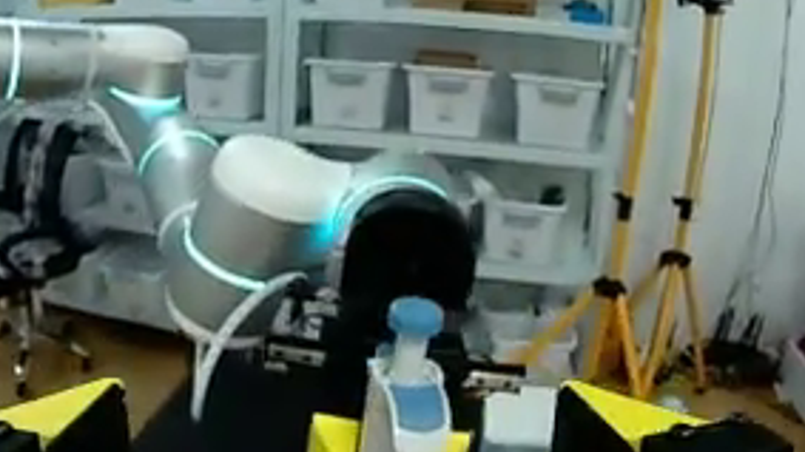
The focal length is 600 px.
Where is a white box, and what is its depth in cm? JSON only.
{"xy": [348, 89], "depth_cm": 196.0}
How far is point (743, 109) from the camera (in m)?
2.132
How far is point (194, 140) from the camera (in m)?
0.644
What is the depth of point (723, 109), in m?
2.152
